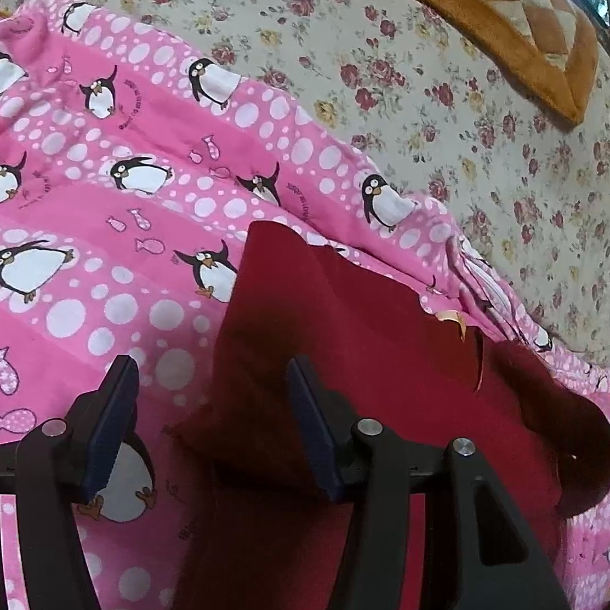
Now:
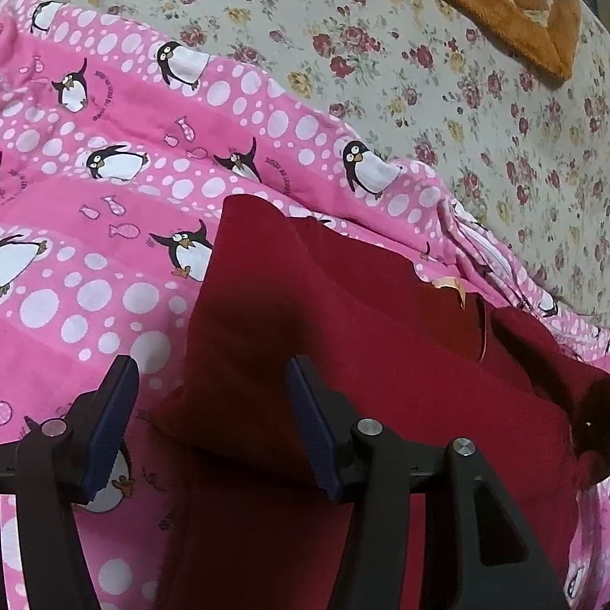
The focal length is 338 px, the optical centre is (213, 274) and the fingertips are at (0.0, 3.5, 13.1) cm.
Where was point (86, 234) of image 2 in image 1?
[113, 246]
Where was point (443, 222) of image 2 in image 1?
[450, 258]
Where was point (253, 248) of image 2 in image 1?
[276, 273]
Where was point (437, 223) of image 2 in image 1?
[444, 258]
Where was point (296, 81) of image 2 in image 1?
[322, 110]
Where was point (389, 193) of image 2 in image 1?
[402, 227]
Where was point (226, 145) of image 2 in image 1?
[250, 167]
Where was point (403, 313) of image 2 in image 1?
[407, 343]
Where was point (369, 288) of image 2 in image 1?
[377, 317]
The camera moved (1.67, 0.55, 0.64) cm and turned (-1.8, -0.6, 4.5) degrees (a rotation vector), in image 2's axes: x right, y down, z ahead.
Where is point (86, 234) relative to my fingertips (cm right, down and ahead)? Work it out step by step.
Match in image 1: (113, 246)
Lens distortion: too large to triangulate
Estimated depth ≈ 19.8 cm
Right of the camera ≈ -7.8 cm
Down from the camera ≈ -2.5 cm
From the fingertips = (right, down, depth) − fingertips = (-7.8, -2.5, 19.8) − (0.0, 3.5, 13.1) = (-7.8, -6.0, 6.7) cm
Is that point where the fingertips would close? no
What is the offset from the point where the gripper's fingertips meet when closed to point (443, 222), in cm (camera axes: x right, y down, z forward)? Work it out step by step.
Match in image 1: (450, 258)
Lens distortion: too large to triangulate
Estimated depth ≈ 26.2 cm
Right of the camera ≈ 21.8 cm
Down from the camera ≈ -4.9 cm
From the fingertips = (right, down, depth) − fingertips = (21.8, -4.9, 26.2) − (0.0, 3.5, 13.1) = (21.8, -8.4, 13.1) cm
Is that point where the fingertips would close? no
